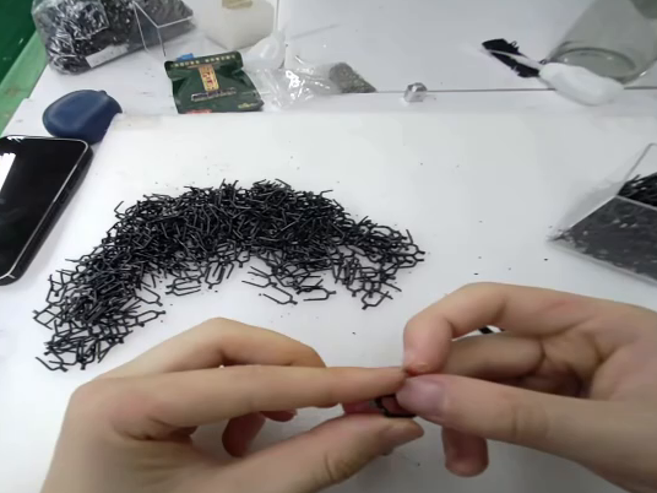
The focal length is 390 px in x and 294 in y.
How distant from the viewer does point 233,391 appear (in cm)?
9.7

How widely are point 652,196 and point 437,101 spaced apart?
213 millimetres

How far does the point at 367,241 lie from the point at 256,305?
0.273 feet

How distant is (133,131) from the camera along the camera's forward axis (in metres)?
0.296

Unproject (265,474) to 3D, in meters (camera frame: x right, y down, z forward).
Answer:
(-0.016, 0.081, 0.093)

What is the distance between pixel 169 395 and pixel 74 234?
0.599ft

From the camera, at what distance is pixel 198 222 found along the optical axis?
22.6 centimetres

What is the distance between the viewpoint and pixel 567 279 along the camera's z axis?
9.65 inches

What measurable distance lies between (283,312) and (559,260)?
0.160 m

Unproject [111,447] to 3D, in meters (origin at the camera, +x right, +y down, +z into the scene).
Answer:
(-0.055, 0.068, 0.082)

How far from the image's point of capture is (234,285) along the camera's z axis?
0.685 feet

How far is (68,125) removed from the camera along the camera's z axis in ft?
0.963

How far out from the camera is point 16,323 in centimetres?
19.0

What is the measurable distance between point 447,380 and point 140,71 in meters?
0.444

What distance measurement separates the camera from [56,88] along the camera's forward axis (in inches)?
14.26

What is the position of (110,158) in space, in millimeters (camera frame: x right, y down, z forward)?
(-157, -85, 270)

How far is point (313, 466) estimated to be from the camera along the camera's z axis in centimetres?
9.7
